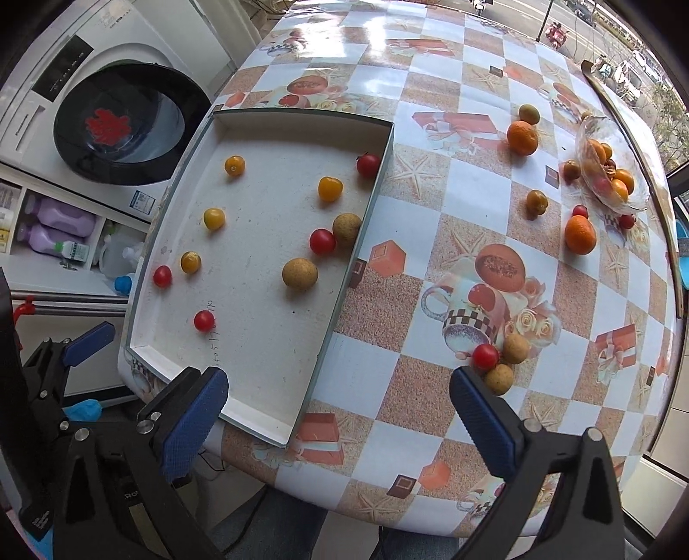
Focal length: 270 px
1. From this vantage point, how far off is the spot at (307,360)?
approximately 21.8 cm
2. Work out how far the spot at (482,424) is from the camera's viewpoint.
approximately 7.5 cm
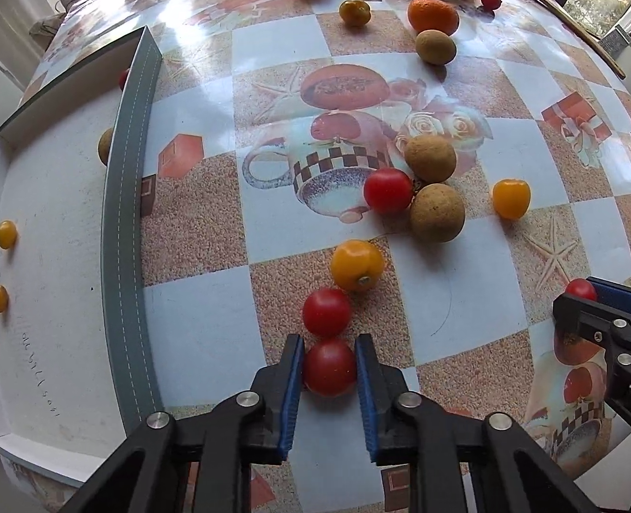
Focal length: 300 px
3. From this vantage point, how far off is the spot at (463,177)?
approximately 14.0 cm
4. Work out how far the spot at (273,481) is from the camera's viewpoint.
approximately 10.9 cm
